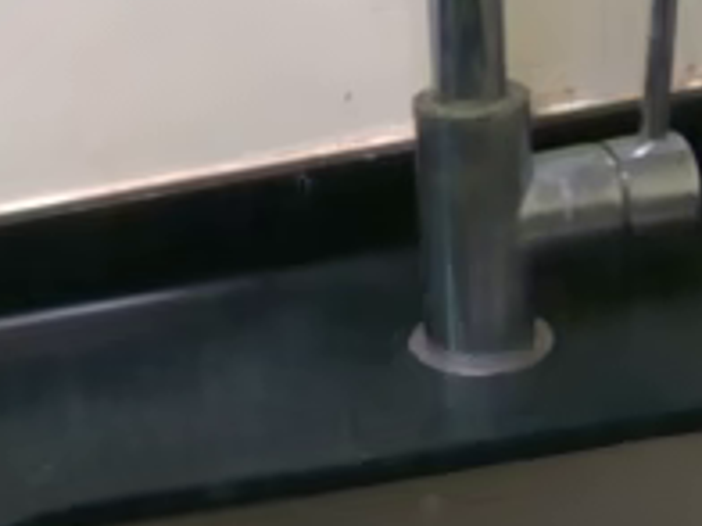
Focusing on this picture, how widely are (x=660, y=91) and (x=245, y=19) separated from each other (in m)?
0.15

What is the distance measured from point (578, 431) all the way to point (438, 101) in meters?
0.12

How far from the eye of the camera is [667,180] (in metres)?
0.43

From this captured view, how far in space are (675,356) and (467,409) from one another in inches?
3.01

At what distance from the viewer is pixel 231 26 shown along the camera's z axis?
0.48 metres

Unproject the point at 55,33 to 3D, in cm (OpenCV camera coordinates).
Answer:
(-11.7, -9.2, 45.8)

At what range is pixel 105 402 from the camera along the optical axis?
0.42 meters

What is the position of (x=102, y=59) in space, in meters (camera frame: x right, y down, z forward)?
(-0.100, -0.082, 0.466)

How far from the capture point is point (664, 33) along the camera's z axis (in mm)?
423

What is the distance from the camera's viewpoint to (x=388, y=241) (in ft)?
1.66

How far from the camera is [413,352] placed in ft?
1.46

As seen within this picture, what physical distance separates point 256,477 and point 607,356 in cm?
13.5

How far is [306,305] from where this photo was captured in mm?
478

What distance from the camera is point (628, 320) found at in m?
0.46

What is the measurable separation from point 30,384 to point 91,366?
25 mm

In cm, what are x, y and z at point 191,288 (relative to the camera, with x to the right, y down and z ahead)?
(-6.8, 1.0, 49.3)

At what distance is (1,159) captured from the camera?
47.0cm

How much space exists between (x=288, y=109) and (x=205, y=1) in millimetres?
56
